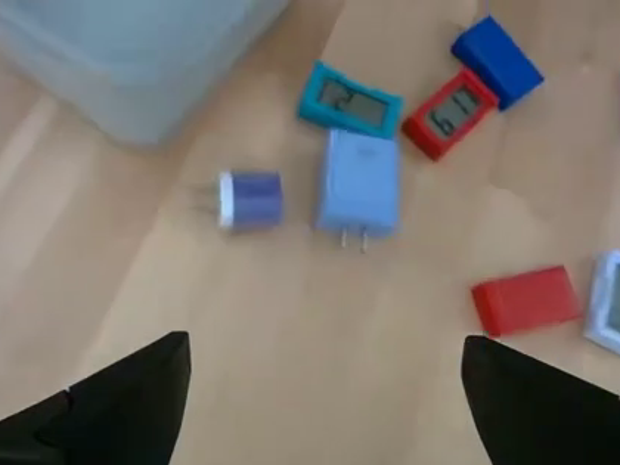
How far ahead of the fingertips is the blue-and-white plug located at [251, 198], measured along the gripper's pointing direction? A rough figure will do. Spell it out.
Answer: one hundred sixty-two millimetres
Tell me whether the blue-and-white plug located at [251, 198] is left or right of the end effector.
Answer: left
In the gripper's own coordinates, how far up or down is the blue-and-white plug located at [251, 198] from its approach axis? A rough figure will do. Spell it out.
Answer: four millimetres up
